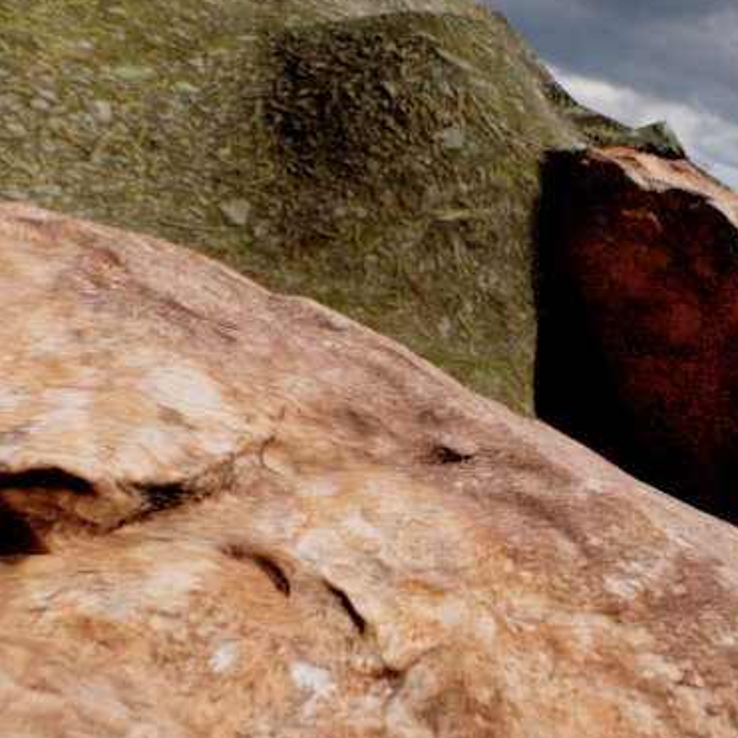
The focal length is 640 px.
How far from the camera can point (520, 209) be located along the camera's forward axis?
31.5 metres

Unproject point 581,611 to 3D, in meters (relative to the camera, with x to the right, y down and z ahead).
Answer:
(4.78, 5.45, 13.14)

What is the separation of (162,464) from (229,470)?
152 centimetres

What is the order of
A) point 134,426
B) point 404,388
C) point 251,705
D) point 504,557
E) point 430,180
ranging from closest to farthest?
point 251,705
point 504,557
point 134,426
point 404,388
point 430,180

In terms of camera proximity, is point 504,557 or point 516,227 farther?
point 516,227

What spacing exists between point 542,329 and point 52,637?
22522mm

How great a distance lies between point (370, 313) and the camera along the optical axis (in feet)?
85.2

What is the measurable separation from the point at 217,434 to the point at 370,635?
21.6 feet

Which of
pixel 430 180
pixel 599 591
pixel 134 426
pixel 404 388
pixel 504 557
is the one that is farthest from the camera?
pixel 430 180

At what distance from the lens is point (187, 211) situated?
91.8 ft

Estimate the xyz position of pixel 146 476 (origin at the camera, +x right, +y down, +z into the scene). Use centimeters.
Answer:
(-489, 253, 1521)

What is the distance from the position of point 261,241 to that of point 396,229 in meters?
5.65

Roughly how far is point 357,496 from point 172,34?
103 ft

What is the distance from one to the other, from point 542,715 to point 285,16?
154 feet

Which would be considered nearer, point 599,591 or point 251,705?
point 251,705

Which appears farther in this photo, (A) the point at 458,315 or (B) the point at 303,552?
(A) the point at 458,315

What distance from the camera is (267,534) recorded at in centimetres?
1514

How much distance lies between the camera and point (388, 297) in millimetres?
26763

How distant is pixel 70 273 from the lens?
2142cm

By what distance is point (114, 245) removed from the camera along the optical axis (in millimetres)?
23059

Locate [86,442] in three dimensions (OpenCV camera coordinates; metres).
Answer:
(-5.95, 1.72, 14.89)

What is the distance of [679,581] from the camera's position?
13.7m

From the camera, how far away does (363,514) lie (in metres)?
15.9
